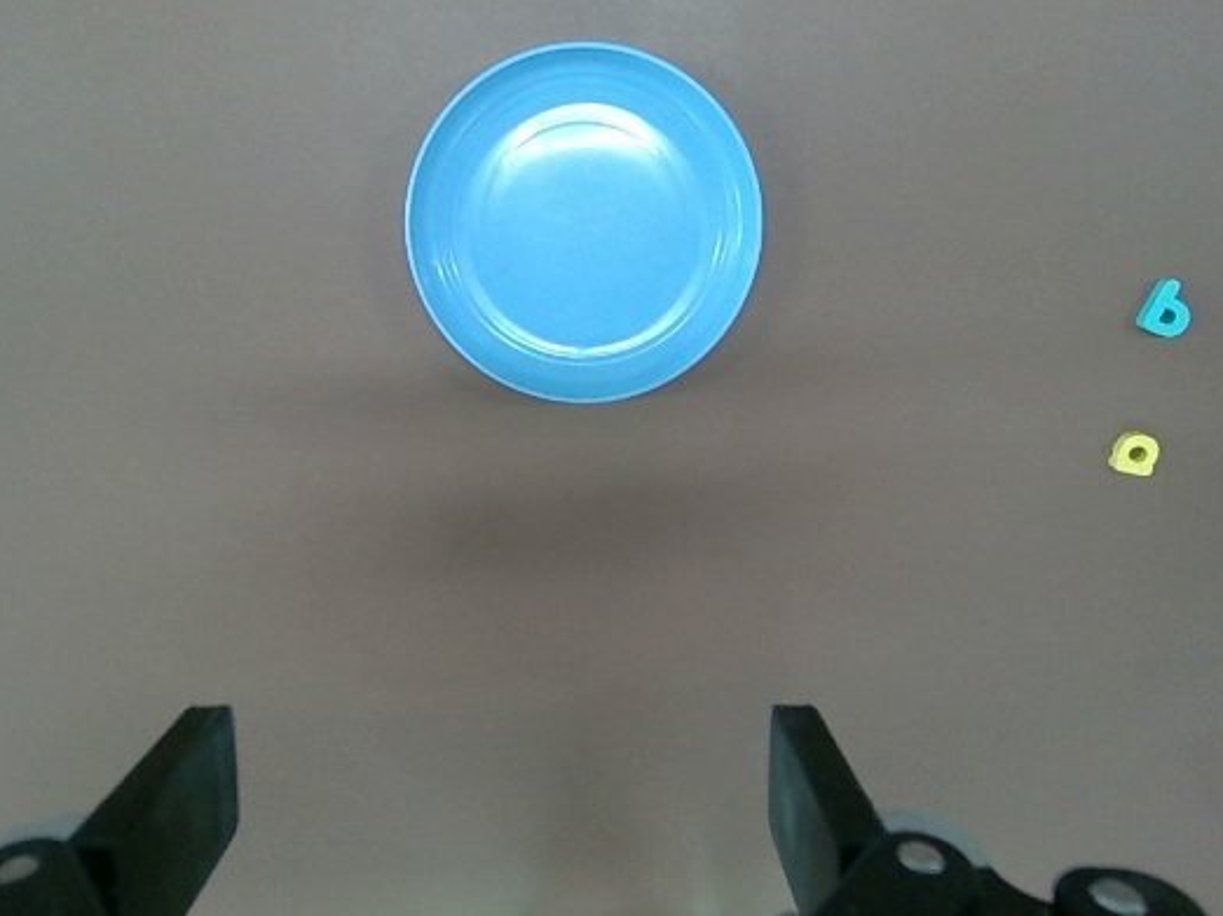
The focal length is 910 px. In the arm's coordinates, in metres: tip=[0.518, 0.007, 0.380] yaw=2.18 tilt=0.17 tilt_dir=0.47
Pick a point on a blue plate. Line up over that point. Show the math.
Blue plate: at (584, 223)
Spot straight below the gripper: (560, 322)
Error right in the image ≈ 0.014 m
Error up in the image ≈ 0.056 m
Image right, in the arm's axes = (cos(yaw), sin(yaw)) = (cos(2.18), sin(2.18)) = (-0.572, 0.820)
Image up, in the arm's axes = (-sin(yaw), cos(yaw)) = (-0.820, -0.572)
Move = error right * image right + error up * image up = 0.014 * (-0.572, 0.820) + 0.056 * (-0.820, -0.572) = (-0.054, -0.021) m
Goal = tip + move = (0.518, 0.007) + (-0.054, -0.021) = (0.464, -0.014) m
Distance to move = sqrt((-0.054)^2 + (-0.021)^2) = 0.058 m
Lined up before moving (within 0.02 m)? 0.058 >= 0.02, so no
